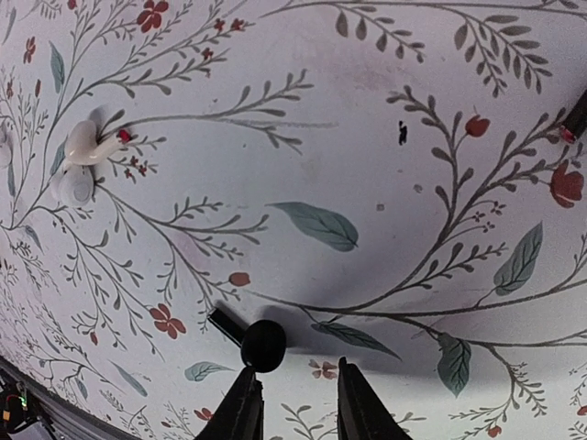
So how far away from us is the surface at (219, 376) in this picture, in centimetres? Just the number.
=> 12.3
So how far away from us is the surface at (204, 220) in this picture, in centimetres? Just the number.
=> 10.2
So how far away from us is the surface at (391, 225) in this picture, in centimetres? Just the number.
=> 8.3
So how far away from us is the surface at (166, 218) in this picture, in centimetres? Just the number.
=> 10.7
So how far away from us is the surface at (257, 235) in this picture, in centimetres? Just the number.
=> 9.7
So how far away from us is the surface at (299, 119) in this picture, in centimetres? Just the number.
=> 8.3
